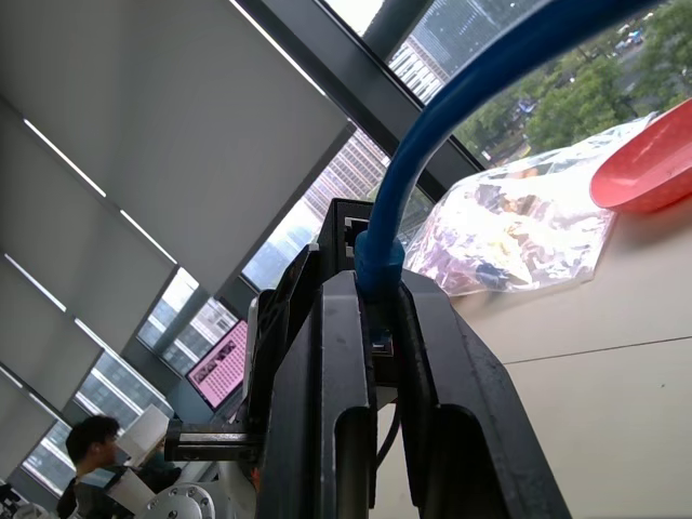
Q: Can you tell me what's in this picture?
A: A black gripper holds a curved blue object above a pale table with a shiny clear bag and a red dish-like item, while a person sits in the background near large windows.
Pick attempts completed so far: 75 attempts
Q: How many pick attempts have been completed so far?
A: 75 attempts have been completed so far.
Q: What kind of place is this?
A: An office-like room with large windows
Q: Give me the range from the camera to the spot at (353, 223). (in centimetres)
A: 13.7 cm
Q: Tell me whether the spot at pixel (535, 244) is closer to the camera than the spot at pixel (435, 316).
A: nope
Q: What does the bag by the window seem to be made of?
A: Clear, shiny plastic
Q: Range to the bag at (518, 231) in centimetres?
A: 51.0 cm
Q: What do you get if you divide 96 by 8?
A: 12
